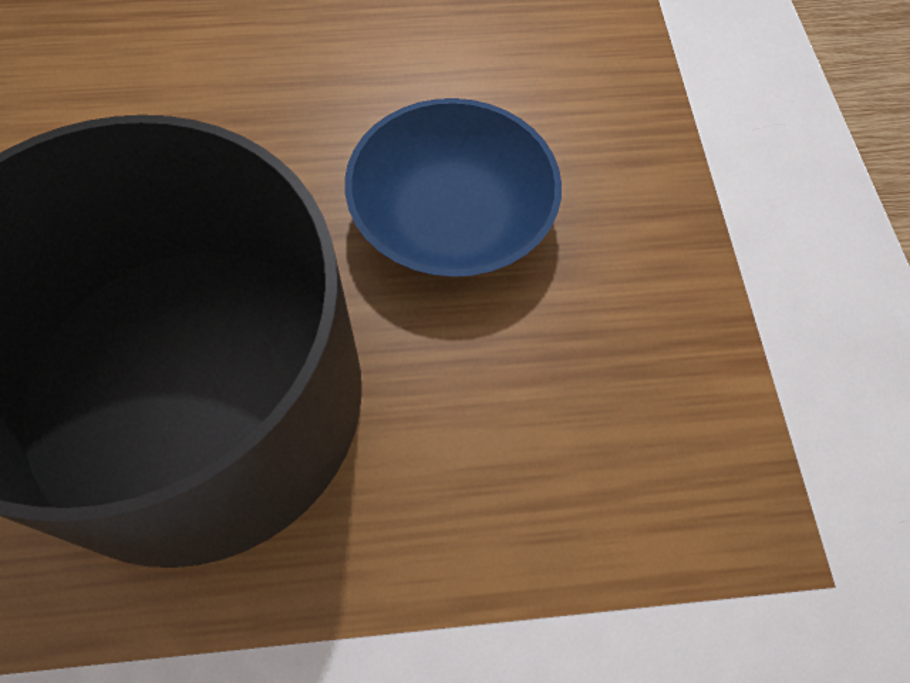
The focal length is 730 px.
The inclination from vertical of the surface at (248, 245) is 0°.
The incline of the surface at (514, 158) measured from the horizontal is 46°.
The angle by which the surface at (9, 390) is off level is 90°.
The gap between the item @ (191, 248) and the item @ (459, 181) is 0.023 meters.
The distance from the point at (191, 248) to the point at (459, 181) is 0.120 meters.
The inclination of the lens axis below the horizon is 65°.
